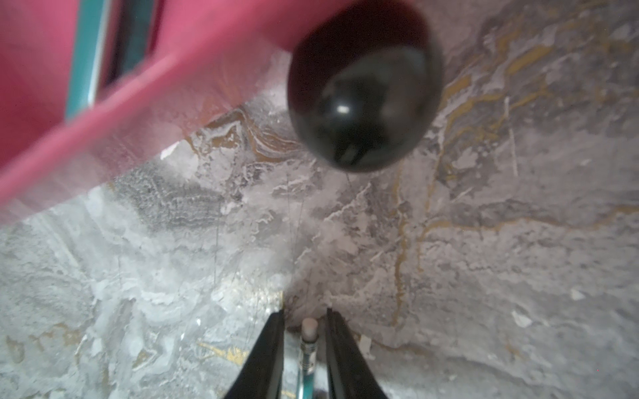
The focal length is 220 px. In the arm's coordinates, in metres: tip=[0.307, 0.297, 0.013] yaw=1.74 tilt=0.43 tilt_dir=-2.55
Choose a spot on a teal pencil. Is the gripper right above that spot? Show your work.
Teal pencil: pixel (308, 348)
Where the gripper would land: (309, 318)
Offset right in the image ≈ 0.000 m
Offset up in the image ≈ -0.013 m
Image right, in the arm's axes = (cos(yaw), sin(yaw)) = (cos(1.74), sin(1.74)) = (-0.168, 0.986)
Image up, in the arm's axes = (-sin(yaw), cos(yaw)) = (-0.986, -0.168)
Move = offset right · image right + offset up · image up = 0.000 · (-0.168, 0.986) + (-0.013) · (-0.986, -0.168) = (0.013, 0.002) m
New position = tip + move = (0.307, 0.297) + (0.013, 0.002) = (0.320, 0.299) m
Distance to move = √(0.013² + 0.002²) = 0.013 m
Lined up (within 0.02 m)? 0.013 < 0.02, so yes
